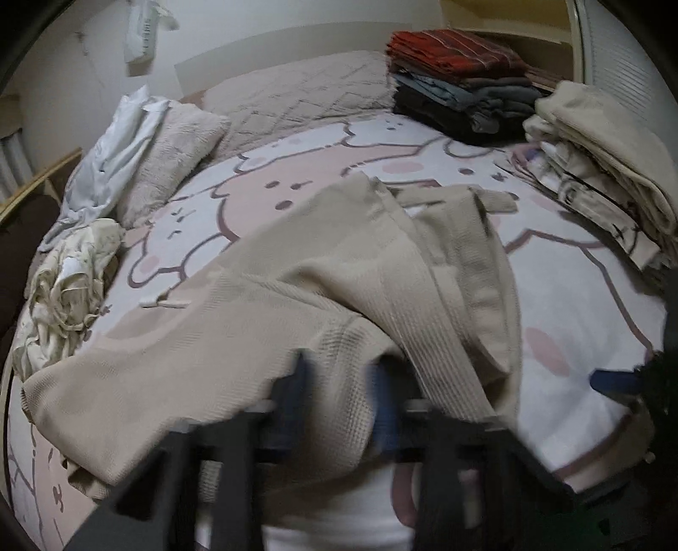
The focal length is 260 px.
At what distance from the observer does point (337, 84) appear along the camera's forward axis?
571mm

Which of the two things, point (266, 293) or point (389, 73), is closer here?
point (266, 293)

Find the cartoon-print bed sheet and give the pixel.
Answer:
(571, 305)

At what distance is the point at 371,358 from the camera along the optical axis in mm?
118

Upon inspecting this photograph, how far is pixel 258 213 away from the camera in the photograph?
337mm

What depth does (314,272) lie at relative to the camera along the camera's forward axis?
0.537 ft

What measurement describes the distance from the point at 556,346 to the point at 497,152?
0.392m

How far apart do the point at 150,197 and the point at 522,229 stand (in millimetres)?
670

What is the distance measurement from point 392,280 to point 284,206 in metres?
0.251

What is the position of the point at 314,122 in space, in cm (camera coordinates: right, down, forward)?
(-5.9, -44.1, 58.1)

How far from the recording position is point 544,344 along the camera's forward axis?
142mm

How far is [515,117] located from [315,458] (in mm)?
606

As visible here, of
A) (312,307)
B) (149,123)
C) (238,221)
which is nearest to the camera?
(312,307)

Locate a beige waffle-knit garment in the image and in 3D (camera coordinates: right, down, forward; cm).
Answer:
[263, 288], at (-5.0, -0.1, 17.1)

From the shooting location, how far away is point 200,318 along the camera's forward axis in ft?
0.573

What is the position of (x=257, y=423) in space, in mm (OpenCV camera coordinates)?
(-25, 42, 72)

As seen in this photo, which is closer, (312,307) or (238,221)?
(312,307)

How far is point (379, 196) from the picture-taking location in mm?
238

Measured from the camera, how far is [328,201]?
237mm
